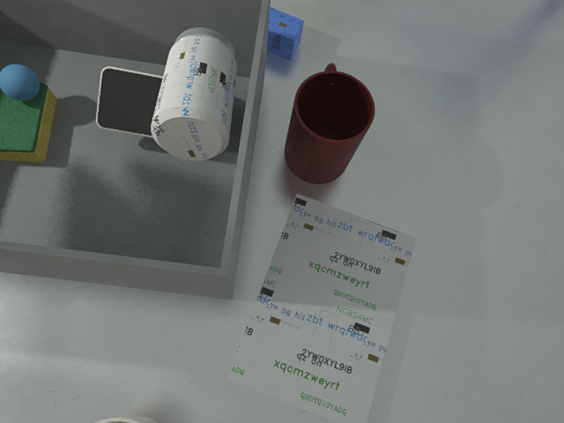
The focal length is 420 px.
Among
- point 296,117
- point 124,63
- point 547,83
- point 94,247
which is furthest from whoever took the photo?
point 547,83

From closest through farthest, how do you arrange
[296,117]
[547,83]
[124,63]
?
[296,117], [124,63], [547,83]

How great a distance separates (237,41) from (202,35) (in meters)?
0.09

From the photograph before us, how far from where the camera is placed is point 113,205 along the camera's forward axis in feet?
1.64

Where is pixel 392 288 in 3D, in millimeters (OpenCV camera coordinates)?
(129, 90, 491)

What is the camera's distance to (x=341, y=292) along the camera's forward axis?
1.591 feet

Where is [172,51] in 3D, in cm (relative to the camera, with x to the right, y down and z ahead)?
(-11.0, -16.0, 42.2)

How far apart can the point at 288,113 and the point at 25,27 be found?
1.124 feet

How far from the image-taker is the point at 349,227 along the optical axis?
509mm

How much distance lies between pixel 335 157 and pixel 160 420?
13.07 inches

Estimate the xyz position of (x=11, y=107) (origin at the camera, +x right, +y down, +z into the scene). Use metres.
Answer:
(-0.314, -0.121, 0.491)

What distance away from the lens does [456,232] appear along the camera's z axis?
53.0cm

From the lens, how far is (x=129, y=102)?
1.572 ft

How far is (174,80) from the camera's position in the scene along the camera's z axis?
387 mm

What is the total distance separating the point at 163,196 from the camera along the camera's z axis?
0.51 meters

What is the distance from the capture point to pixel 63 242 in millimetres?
481

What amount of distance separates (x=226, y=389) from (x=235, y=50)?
1.293 ft

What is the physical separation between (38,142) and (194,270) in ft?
0.99

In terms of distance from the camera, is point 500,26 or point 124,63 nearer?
point 124,63

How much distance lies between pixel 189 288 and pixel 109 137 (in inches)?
9.18

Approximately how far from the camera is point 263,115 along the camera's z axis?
0.56 metres

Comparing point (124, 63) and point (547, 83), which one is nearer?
point (124, 63)

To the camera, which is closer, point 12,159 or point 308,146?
point 308,146
